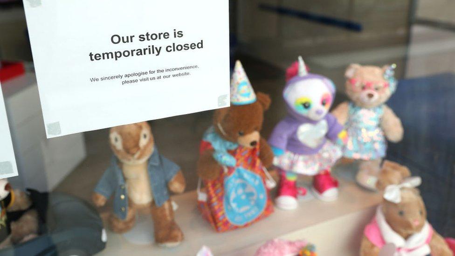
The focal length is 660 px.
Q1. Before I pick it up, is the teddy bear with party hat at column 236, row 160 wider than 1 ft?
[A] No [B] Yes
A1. A

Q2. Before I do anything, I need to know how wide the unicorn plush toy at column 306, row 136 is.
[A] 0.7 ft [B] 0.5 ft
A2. A

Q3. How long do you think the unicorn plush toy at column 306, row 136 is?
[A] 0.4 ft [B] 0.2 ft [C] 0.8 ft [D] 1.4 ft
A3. D

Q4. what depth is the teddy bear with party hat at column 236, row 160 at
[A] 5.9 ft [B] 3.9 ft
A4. A

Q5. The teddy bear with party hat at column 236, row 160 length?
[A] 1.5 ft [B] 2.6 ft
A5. A

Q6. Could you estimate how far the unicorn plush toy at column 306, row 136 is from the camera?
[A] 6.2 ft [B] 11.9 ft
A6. A

